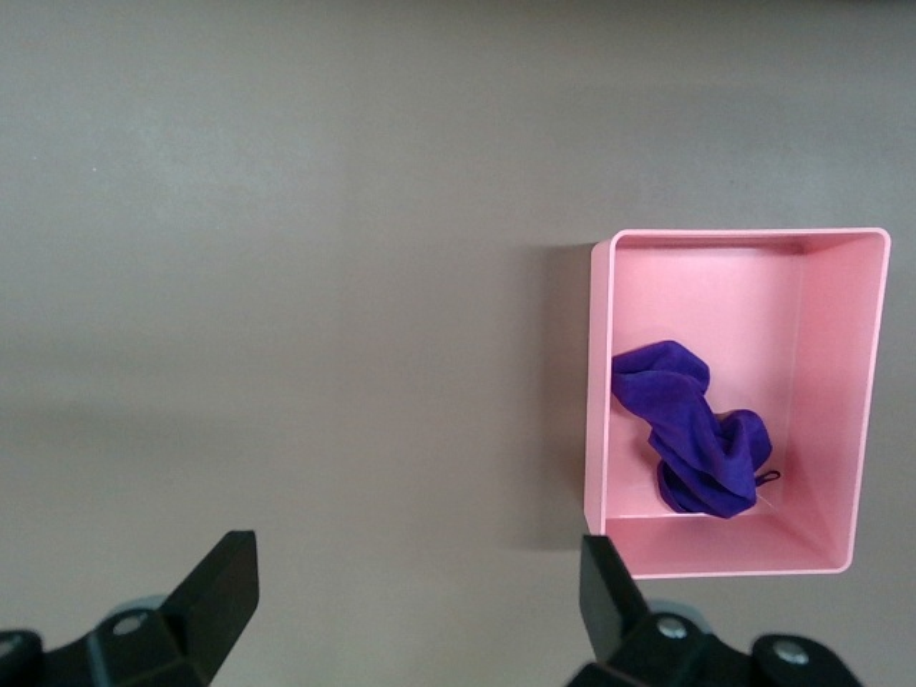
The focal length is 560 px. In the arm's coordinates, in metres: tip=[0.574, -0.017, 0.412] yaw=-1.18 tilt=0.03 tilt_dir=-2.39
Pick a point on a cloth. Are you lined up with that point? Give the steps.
Cloth: pixel (710, 451)
Spot straight below the gripper: (443, 346)
Gap right in the image ≈ 0.257 m
Gap up in the image ≈ -0.096 m
Image right, in the arm's axes = (cos(yaw), sin(yaw)) = (cos(-1.18), sin(-1.18)) = (0.381, -0.925)
Image up, in the arm's axes = (-sin(yaw), cos(yaw)) = (0.925, 0.381)
Move = gap right × image right + gap up × image up = 0.257 × (0.381, -0.925) + (-0.096) × (0.925, 0.381) = (0.009, -0.274) m
Target = tip + move = (0.574, -0.017) + (0.009, -0.274) = (0.583, -0.291) m
Distance to move = √(0.009² + (-0.274)²) = 0.274 m
Lined up (within 0.02 m)? 0.274 ≥ 0.02, so no
